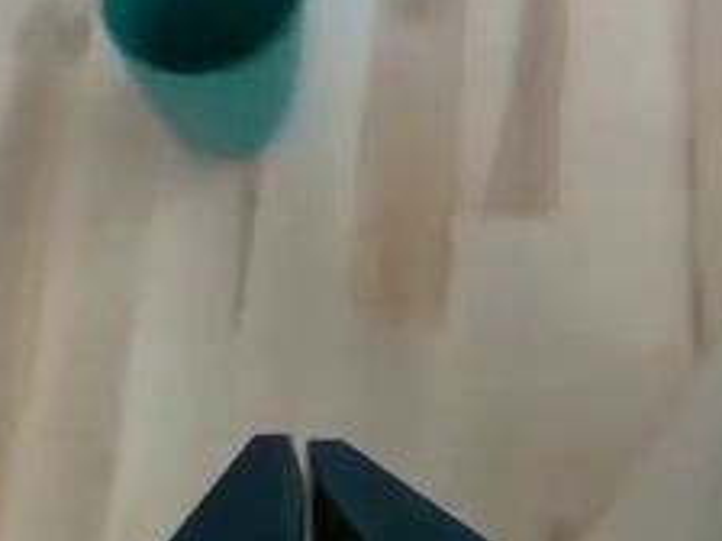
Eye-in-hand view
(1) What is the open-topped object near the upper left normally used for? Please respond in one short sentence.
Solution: It appears to be a cup, which is normally used for holding drinks.
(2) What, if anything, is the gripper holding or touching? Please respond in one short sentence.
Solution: The gripper does not appear to be holding or touching anything.
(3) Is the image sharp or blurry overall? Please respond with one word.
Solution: Blurry.
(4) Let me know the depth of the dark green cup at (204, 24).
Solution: 44.8 centimeters
